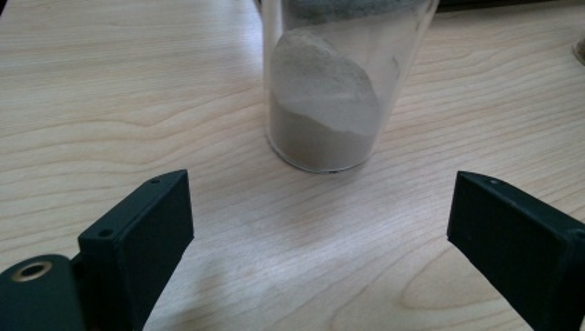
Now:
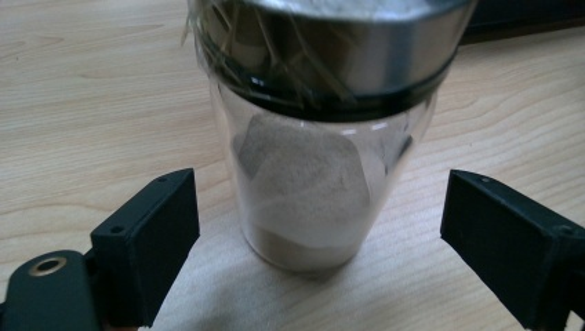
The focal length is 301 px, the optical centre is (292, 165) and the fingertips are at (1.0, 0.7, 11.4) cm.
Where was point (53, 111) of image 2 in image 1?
[87, 50]
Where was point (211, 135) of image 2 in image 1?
[235, 72]
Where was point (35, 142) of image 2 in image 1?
[73, 74]
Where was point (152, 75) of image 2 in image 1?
[176, 24]
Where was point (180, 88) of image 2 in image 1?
[203, 36]
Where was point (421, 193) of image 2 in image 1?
[423, 121]
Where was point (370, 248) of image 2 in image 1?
[379, 158]
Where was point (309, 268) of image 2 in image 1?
[328, 166]
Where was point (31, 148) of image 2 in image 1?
[71, 78]
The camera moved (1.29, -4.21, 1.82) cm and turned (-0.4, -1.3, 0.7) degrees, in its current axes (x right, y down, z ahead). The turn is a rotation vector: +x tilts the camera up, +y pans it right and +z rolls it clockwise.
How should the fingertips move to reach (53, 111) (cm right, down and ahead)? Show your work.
In image 1: (87, 50)
Lens distortion: small
Without the rotation = (87, 50) rotated by (0.4, 1.3, -0.7) degrees = (95, 52)
Shift in y = 52 - 111 = -59 px
Pixels from centre = 52 - 165 = -113 px
Depth = (focal length * move down - pixels from centre * move ahead) / shift = (301 * (-4.21) - (-113) * 1.82) / (-59) = (-1267.21 - (-205.66)) / (-59) = -1061.55 / (-59) = 18.0 cm
Right of the camera: about -14.5 cm
Down from the camera: about -3.3 cm
Offset = (right, down, depth) - fingertips = (-14.5, -3.3, 18.0) - (1.0, 0.7, 11.4) = (-15.5, -4.0, 6.6) cm
Between the fingers? no
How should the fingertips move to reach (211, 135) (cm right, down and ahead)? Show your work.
In image 1: (235, 72)
Lens distortion: small
Without the rotation = (235, 72) rotated by (0.4, 1.3, -0.7) degrees = (241, 71)
Shift in y = 71 - 135 = -64 px
Pixels from centre = 71 - 165 = -94 px
Depth = (focal length * move down - pixels from centre * move ahead) / shift = (301 * (-4.21) - (-94) * 1.82) / (-64) = (-1267.21 - (-171.08)) / (-64) = -1096.13 / (-64) = 17.1 cm
Right of the camera = (x - centre x) * depth / focal length = (211 - 292) * 17.1 / 301 = -4.6 cm
Down from the camera = (y - centre y) * depth / focal length = (135 - 165) * 17.1 / 301 = -1.7 cm
Offset = (right, down, depth) - fingertips = (-4.6, -1.7, 17.1) - (1.0, 0.7, 11.4) = (-5.6, -2.4, 5.7) cm
Between the fingers? no
